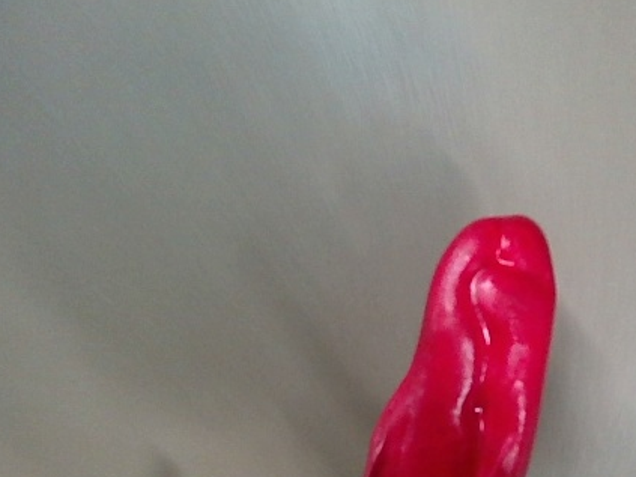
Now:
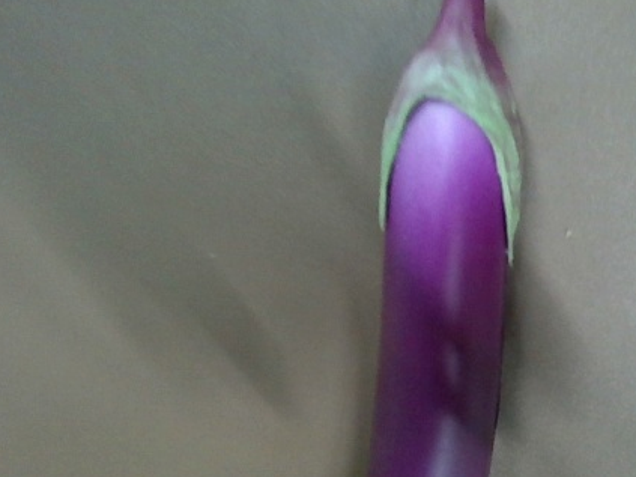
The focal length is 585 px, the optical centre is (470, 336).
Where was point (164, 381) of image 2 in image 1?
out of view
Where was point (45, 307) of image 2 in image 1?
out of view
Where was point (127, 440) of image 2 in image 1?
out of view
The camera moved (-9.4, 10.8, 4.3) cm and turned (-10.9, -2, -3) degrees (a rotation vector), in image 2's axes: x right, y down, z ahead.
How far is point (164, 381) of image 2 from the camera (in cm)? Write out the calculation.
In image 1: out of view, so can't triangulate
Depth ~ 20.9 cm
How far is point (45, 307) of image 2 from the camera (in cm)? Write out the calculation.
In image 1: out of view, so can't triangulate
Depth ~ 20.7 cm
